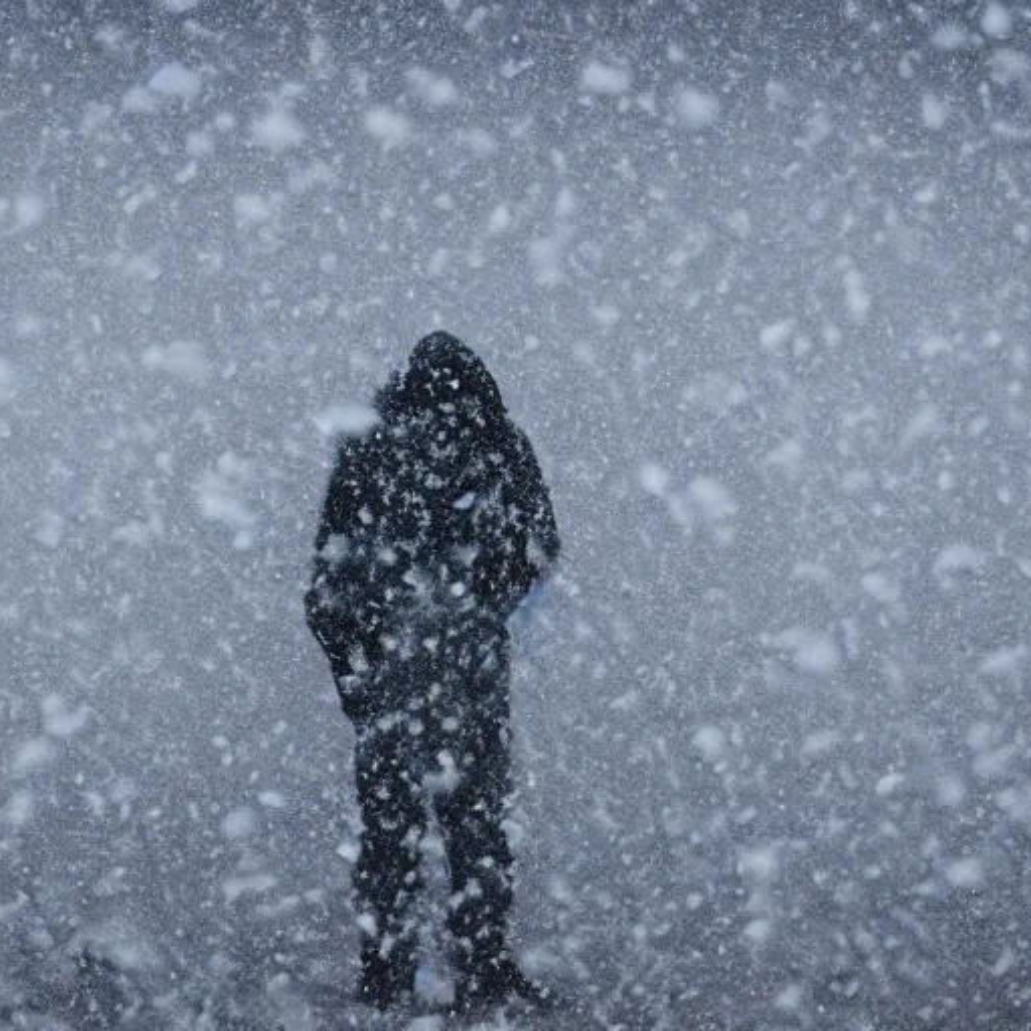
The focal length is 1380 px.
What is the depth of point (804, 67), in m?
3.54
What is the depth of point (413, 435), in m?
3.58
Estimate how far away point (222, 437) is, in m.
3.60
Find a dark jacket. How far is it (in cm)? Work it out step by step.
Pixel: (427, 510)
Endpoints: (355, 671), (486, 369)
Span in the image = sqrt((486 - 355)^2 + (671 - 369)^2) = 329 px
Actual span ≈ 86.0 cm
Depth = focal length * actual span / span in the image = 1380 * 86.0 / 329 = 360.7 cm
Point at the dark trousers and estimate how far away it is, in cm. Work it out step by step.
Pixel: (442, 780)
Endpoints: (407, 989), (448, 623)
Span in the image = sqrt((448 - 407)^2 + (989 - 623)^2) = 368 px
Actual span ≈ 97.2 cm
Depth = focal length * actual span / span in the image = 1380 * 97.2 / 368 = 364.5 cm
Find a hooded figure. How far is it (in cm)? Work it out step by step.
Pixel: (433, 653)
Endpoints: (407, 999), (433, 335)
Span in the image = sqrt((433 - 407)^2 + (999 - 335)^2) = 665 px
Actual span ≈ 173.9 cm
Depth = focal length * actual span / span in the image = 1380 * 173.9 / 665 = 360.9 cm
